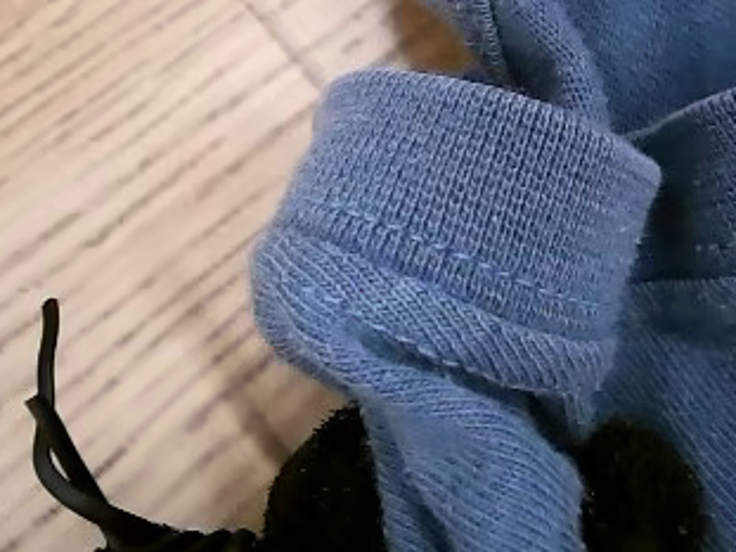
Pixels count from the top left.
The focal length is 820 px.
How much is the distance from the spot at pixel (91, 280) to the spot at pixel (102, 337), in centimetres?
0.6 cm.
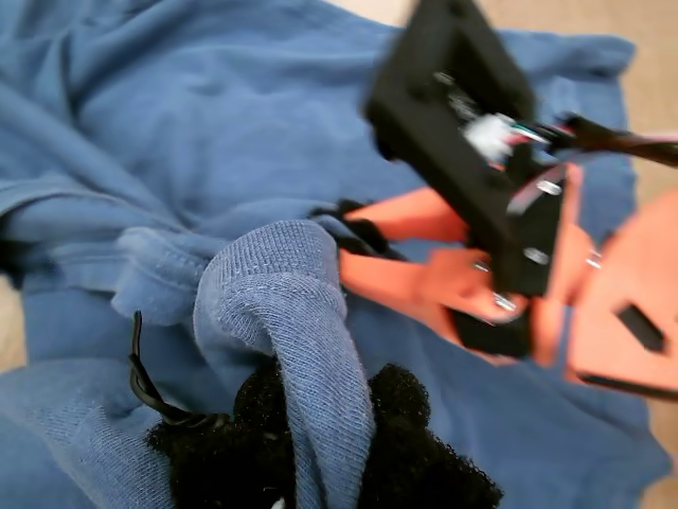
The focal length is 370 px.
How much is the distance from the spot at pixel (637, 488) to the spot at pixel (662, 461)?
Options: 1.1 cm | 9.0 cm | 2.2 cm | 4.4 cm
2.2 cm
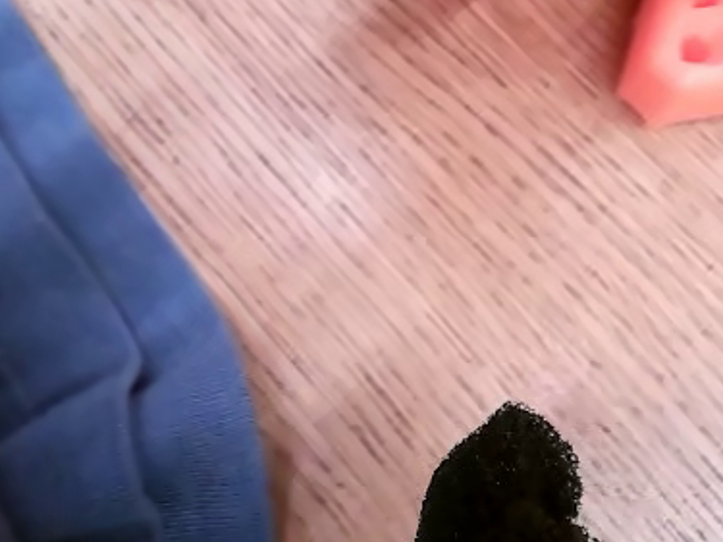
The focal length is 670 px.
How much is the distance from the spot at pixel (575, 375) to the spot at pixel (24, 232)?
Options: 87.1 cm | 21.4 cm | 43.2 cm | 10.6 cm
10.6 cm
